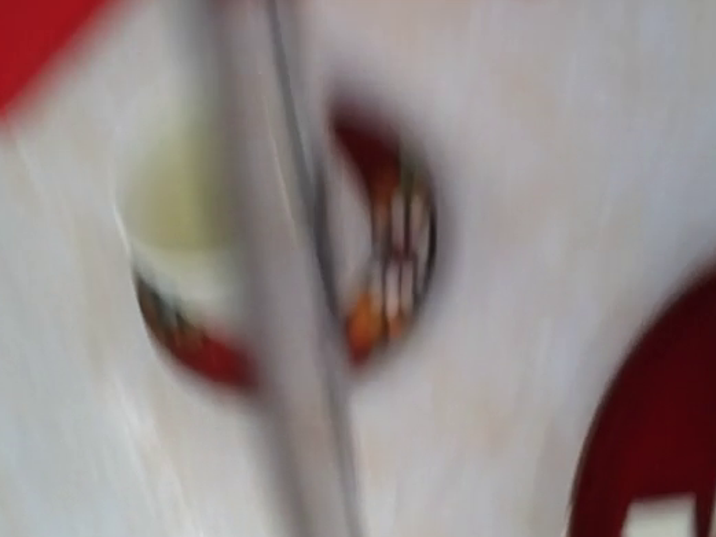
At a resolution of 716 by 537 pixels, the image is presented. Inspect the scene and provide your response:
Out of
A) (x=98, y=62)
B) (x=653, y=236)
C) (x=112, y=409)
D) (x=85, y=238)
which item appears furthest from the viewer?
(x=98, y=62)

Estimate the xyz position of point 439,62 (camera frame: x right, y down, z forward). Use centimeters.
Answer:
(4.4, -11.0, 36.5)

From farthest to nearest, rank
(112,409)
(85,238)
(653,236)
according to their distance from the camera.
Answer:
(85,238), (112,409), (653,236)

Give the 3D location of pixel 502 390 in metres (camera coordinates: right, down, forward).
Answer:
(0.066, 0.056, 0.315)

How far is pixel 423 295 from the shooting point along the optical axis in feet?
1.084

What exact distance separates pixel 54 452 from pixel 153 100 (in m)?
0.210

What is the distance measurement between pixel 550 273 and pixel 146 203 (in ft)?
0.609

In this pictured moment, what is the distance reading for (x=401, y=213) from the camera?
0.337m

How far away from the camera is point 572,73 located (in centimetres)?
34.7

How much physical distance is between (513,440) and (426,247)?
9.7 centimetres

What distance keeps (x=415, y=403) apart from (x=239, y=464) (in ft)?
0.298

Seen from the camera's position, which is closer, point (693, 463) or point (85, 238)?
point (693, 463)

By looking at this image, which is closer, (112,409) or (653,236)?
(653,236)

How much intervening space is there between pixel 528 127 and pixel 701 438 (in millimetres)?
171

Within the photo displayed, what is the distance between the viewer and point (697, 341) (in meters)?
0.297

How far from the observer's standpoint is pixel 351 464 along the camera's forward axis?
32.1 centimetres

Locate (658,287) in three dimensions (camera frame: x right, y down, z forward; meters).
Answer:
(0.140, 0.009, 0.311)

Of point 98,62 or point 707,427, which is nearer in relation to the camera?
point 707,427

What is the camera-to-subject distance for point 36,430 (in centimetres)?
36.2

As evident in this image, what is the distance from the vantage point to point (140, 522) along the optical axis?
33.4 cm

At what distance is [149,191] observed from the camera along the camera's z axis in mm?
290

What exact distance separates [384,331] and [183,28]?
23.1 centimetres

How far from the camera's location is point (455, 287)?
332 mm
